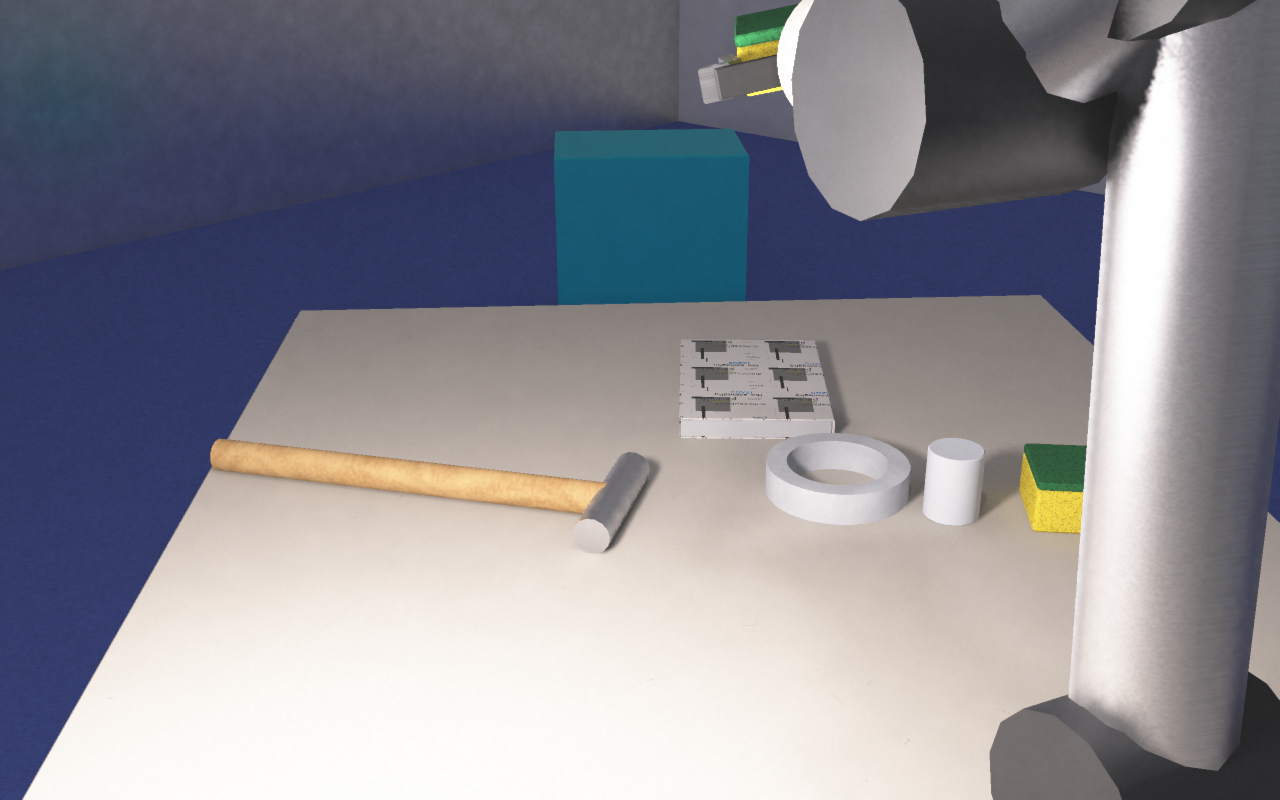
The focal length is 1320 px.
(1) need distance the hammer at column 453, row 482 to the book at column 752, row 389
(A) 6.6 inches
(B) 11.5 inches
Solution: (B) 11.5 inches
(2) Distance from camera: which is greater, the book at column 752, row 389 or the hammer at column 453, row 482?
(A) the hammer
(B) the book
Solution: (B) the book
(3) Figure out whether the spot at pixel column 1263, row 703 or the cylinder at column 953, row 481 is nearer the camera.
(A) the cylinder at column 953, row 481
(B) the spot at pixel column 1263, row 703
Solution: (B) the spot at pixel column 1263, row 703
(4) How far from the camera would you say the spot at pixel column 1251, row 420 is?
(A) 62.4 inches
(B) 33.4 inches
(C) 17.9 inches
(D) 116.6 inches
Solution: (C) 17.9 inches
(5) Is it more than 20 inches from the camera to the spot at pixel column 816, row 487?
(A) Yes
(B) No
Solution: (A) Yes
(6) distance from camera to the spot at pixel column 1035, row 153?
(A) 11.7 inches
(B) 17.8 inches
Solution: (B) 17.8 inches
